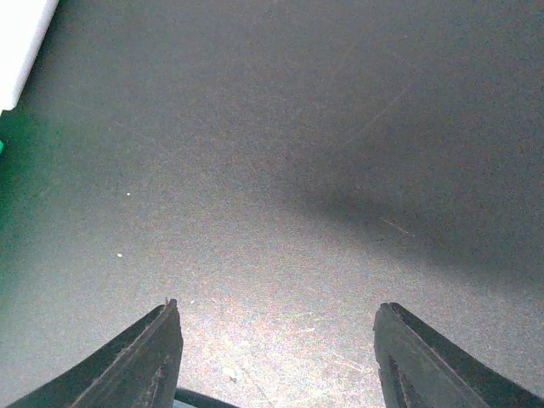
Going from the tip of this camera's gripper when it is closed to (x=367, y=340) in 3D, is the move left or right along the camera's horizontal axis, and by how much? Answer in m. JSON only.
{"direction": "right", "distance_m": 0.037}

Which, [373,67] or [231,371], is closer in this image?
[373,67]

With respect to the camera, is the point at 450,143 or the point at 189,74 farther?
the point at 189,74

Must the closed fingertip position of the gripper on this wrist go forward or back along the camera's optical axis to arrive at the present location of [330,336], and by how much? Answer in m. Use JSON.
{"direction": "forward", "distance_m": 0.042}

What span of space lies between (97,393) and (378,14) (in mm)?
142

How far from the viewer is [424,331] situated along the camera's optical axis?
2.79 inches

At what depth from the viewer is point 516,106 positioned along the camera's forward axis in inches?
4.39

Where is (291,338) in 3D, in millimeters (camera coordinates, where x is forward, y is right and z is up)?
(143, 10, -58)

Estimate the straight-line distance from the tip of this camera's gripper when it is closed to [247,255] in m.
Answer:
0.055

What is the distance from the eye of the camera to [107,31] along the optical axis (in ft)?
0.542

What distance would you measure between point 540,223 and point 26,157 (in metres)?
0.247

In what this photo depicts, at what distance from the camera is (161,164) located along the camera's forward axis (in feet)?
0.524

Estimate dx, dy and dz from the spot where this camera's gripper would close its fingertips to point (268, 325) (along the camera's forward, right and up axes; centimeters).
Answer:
(5.1, -0.3, -2.0)

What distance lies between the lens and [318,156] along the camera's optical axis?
0.135 m

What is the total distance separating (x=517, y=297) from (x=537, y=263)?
1.4cm

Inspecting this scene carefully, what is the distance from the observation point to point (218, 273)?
0.153m

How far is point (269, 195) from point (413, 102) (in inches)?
2.61

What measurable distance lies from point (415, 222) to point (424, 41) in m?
0.066

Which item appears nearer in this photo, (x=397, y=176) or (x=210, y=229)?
(x=397, y=176)

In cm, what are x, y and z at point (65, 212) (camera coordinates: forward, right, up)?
(18.2, -11.2, -0.4)

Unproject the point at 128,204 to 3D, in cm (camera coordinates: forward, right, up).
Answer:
(16.7, -7.1, 0.0)

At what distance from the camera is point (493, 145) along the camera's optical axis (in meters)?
0.114

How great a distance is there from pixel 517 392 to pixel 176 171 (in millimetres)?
141

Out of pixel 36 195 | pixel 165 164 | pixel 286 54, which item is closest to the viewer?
pixel 286 54

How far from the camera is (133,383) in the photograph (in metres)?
0.066

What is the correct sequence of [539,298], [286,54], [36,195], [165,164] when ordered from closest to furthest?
[539,298] < [286,54] < [165,164] < [36,195]

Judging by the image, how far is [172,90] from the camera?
0.508 feet
